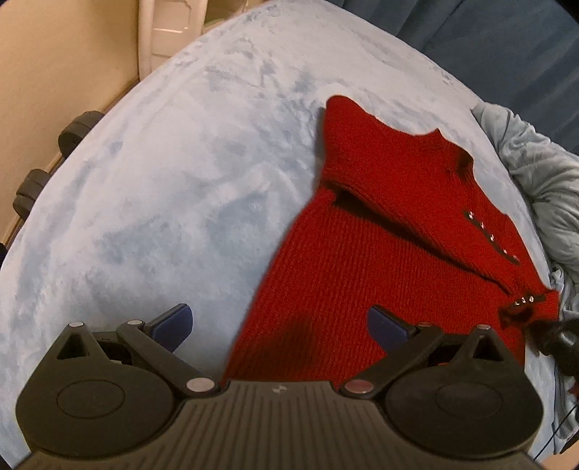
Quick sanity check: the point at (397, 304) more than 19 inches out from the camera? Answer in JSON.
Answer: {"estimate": false}
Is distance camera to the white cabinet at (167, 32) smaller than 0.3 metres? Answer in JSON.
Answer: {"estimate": false}
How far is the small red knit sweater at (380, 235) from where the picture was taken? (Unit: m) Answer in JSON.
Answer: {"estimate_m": 0.286}
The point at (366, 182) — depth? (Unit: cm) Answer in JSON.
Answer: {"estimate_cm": 27.9}
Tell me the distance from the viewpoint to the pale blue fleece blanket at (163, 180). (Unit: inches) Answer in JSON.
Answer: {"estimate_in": 9.6}
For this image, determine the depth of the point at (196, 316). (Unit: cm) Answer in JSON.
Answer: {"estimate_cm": 20.0}
